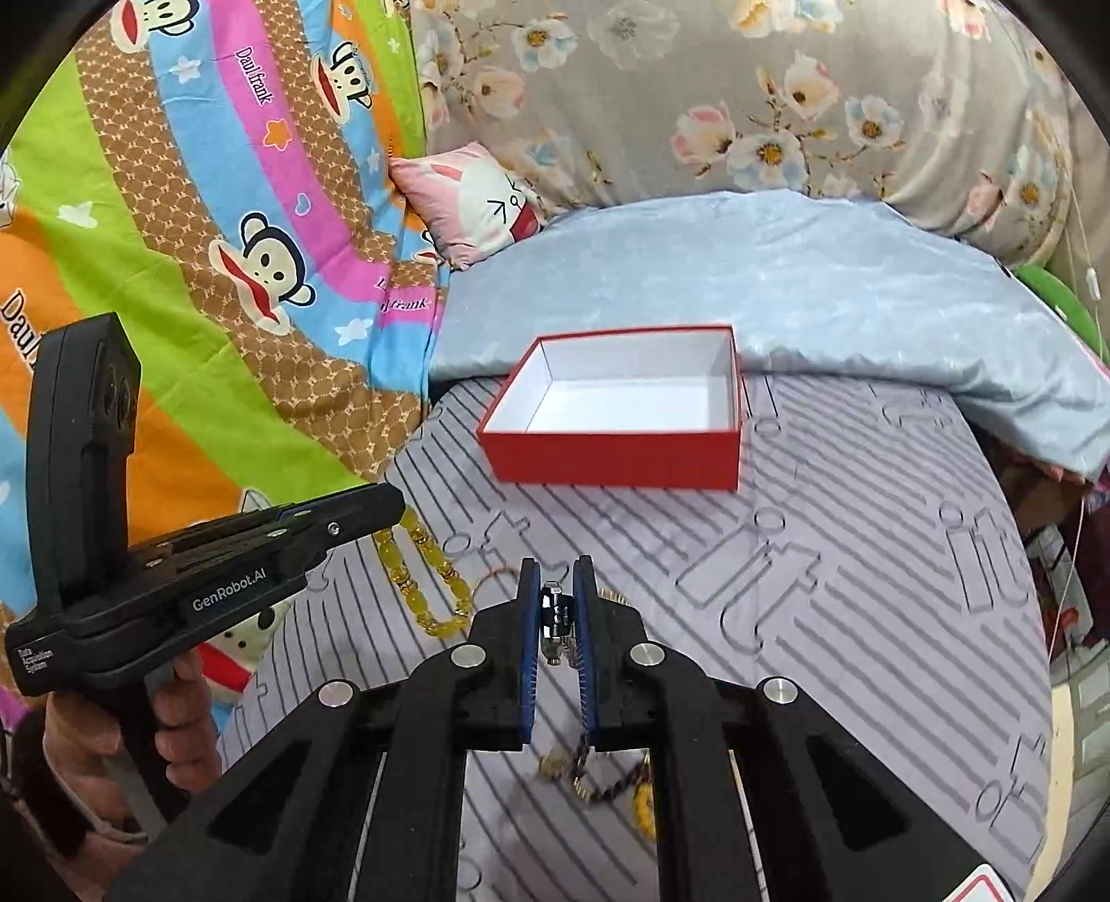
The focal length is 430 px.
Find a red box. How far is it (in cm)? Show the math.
Location: (642, 409)
Edge pixels: (491, 403), (738, 408)
Size in pixels = √((738 − 491)² + (408 − 403)²) = 247 px
Actual size ≈ 25.5 cm
Depth = focal length × actual size ÷ size in pixels = 430 × 25.5 ÷ 247 = 44.4 cm
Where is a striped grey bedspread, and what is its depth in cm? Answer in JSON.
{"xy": [865, 568], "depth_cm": 25.4}
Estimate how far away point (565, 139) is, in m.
0.927
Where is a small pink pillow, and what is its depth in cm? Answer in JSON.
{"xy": [472, 205], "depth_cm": 89.9}
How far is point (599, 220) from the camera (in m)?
0.988
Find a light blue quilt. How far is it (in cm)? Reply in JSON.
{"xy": [818, 286], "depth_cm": 52.0}
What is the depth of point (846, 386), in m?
0.400
